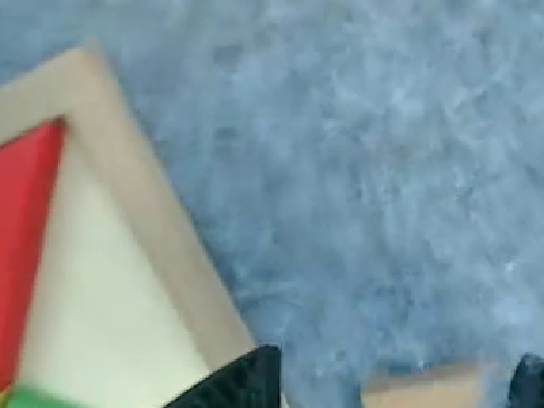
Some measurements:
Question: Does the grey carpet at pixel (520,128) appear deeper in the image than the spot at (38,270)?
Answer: no

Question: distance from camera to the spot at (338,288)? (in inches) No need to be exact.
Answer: ~6 in

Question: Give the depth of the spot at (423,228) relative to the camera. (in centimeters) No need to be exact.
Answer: ~13 cm

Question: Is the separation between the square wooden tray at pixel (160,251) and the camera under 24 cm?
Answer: yes

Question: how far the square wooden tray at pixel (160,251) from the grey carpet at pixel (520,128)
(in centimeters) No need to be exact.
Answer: ~8 cm

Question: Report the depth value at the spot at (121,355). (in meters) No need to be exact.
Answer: ~0.15 m

